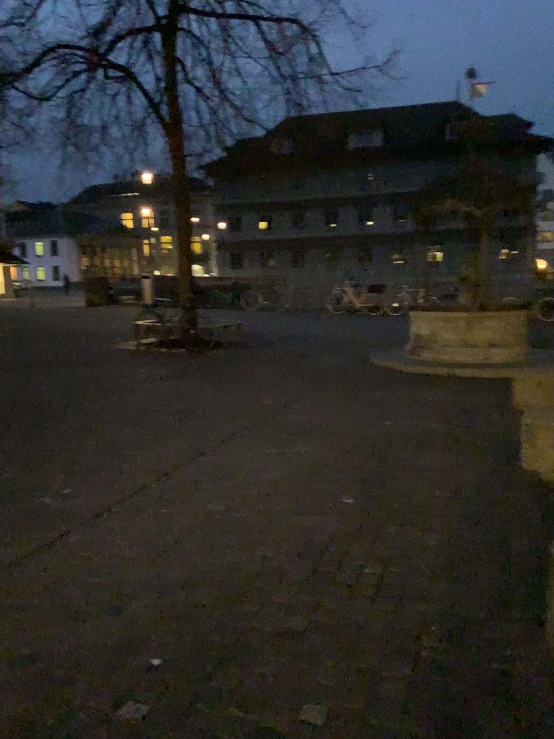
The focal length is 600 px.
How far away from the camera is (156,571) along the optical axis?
8.96 ft

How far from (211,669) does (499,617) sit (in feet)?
3.73

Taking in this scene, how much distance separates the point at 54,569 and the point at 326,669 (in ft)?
4.50

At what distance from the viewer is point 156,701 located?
1891mm

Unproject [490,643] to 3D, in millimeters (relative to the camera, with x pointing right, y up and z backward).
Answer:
(777, -1021, -2189)

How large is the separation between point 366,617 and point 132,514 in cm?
157

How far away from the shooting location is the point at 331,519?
3.35 m

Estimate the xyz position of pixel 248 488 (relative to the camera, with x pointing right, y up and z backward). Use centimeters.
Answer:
(-18, -81, -386)

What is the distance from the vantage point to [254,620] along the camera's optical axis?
92.2 inches

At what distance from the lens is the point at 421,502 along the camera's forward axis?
3588 millimetres

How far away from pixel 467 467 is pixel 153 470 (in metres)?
2.18

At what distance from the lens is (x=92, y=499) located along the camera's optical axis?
361 cm

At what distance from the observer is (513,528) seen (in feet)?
10.6

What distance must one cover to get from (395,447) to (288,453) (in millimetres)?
843

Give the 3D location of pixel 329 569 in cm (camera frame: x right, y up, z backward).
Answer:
(24, -95, -277)

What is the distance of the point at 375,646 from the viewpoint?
2176 mm

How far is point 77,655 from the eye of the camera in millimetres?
2115
